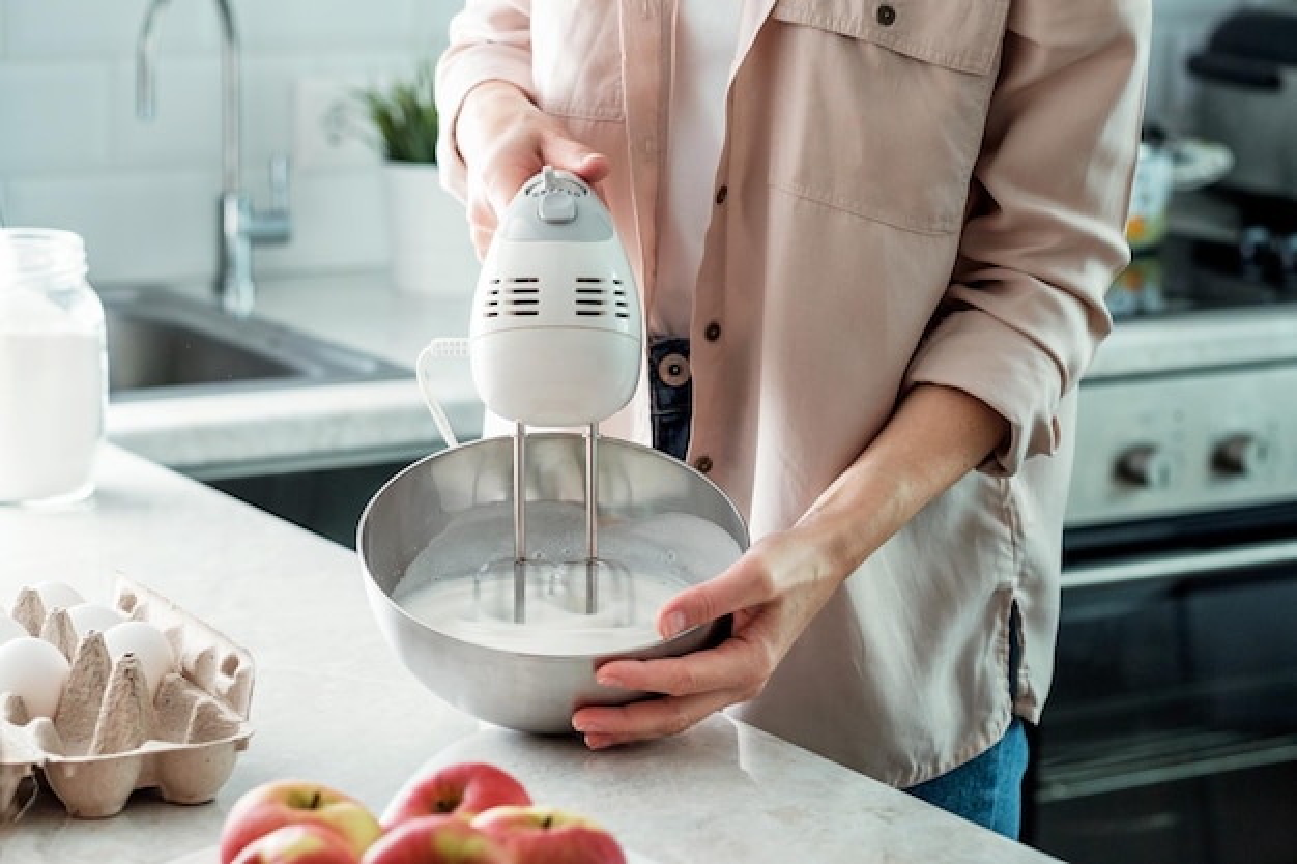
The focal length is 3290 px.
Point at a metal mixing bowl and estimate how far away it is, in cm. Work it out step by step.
Position in the image: (494, 533)
Edges: (382, 628), (705, 479)
Size in pixels = √((705 − 382)² + (628 − 479)²) = 356 px
Actual size ≈ 20.8 cm
Depth = focal length × actual size ÷ size in pixels = 3290 × 20.8 ÷ 356 = 192.2 cm
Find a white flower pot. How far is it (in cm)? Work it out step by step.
Position in the image: (427, 233)
Edges: (402, 162), (448, 295)
Size in pixels = √((448 − 402)² + (295 − 162)²) = 141 px
Actual size ≈ 14.0 cm
Depth = focal length × actual size ÷ size in pixels = 3290 × 14.0 ÷ 141 = 326.7 cm
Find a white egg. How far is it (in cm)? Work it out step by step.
Position in the image: (141, 649)
Edges: (114, 624), (166, 672)
Size in pixels = √((166 − 114)² + (672 − 624)²) = 71 px
Actual size ≈ 3.9 cm
Depth = focal length × actual size ÷ size in pixels = 3290 × 3.9 ÷ 71 = 180.7 cm
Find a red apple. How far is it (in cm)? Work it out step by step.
Position in the image: (454, 792)
Edges: (388, 804), (519, 782)
Size in pixels = √((519 − 388)² + (804 − 782)²) = 133 px
Actual size ≈ 6.4 cm
Depth = focal length × actual size ÷ size in pixels = 3290 × 6.4 ÷ 133 = 158.3 cm
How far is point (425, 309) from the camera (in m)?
3.259
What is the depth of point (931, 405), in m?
2.036
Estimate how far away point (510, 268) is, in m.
1.852
